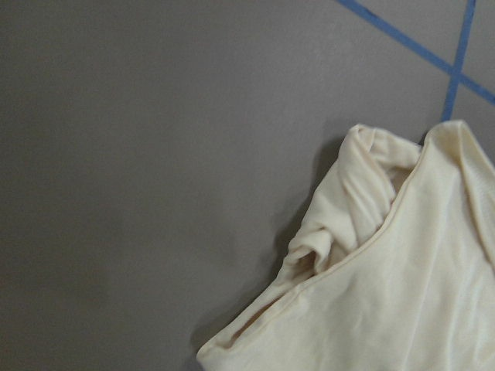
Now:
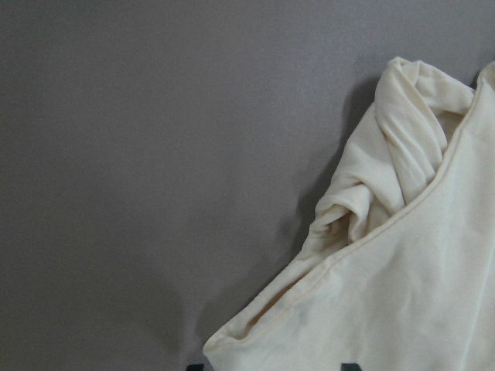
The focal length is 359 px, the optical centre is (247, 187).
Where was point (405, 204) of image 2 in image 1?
[359, 246]
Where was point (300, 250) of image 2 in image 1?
[275, 278]
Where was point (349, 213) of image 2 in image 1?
[314, 252]
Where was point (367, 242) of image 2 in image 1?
[328, 274]
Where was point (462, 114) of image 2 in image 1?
[409, 169]
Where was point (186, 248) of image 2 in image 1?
[185, 276]
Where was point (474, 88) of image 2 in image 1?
[421, 146]
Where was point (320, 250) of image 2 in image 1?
[291, 278]
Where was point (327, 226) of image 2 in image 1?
[297, 260]
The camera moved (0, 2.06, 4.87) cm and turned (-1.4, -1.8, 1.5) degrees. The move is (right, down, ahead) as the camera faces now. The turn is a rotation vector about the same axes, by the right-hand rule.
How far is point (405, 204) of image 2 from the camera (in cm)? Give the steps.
In image 1: (359, 246)
Lens distortion: small
Without the rotation = (359, 246) rotated by (1.4, 1.8, -1.5) degrees = (372, 234)
Parallax in x = 372 - 405 = -33 px
Pixels from centre = 372 - 247 = 125 px
Depth = (focal length * move right - pixels from centre * move ahead) / parallax = (359 * 0 - 125 * 4.87) / (-33) = (0 - 608.75) / (-33) = -608.75 / (-33) = 18.4 cm
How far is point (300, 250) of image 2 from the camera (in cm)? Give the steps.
In image 1: (275, 278)
Lens distortion: small
Without the rotation = (275, 278) rotated by (1.4, 1.8, -1.5) degrees = (288, 268)
Parallax in y = 268 - 250 = 18 px
Pixels from centre = 268 - 187 = 81 px
Depth = (focal length * move down - pixels from centre * move ahead) / parallax = (359 * 2.06 - 81 * 4.87) / 18 = (739.54 - 394.47) / 18 = 345.07 / 18 = 19.2 cm
